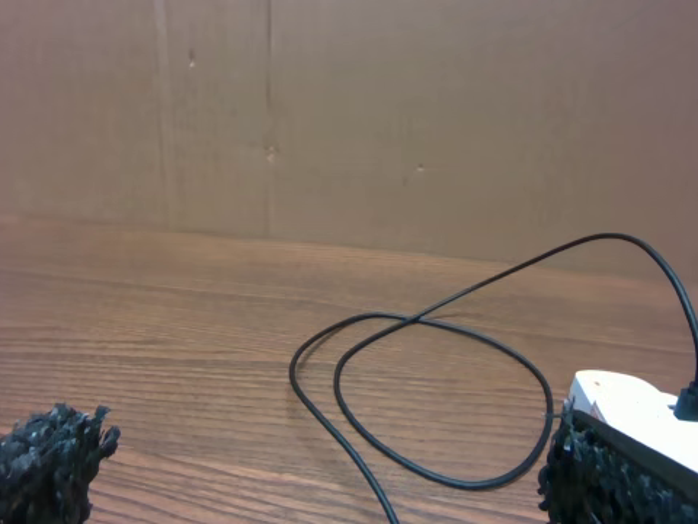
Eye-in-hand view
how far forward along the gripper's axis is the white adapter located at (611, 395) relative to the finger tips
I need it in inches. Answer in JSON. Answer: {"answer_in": 6.9}
